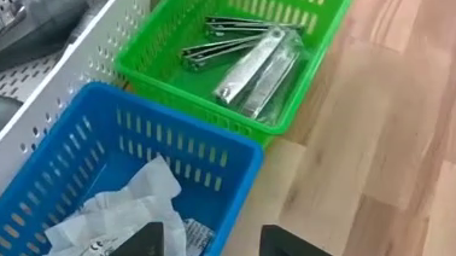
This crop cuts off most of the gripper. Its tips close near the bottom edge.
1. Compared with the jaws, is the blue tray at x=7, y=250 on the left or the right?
left
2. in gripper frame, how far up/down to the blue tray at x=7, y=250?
Down: 5.3 cm
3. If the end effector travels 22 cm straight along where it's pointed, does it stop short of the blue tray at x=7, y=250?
No
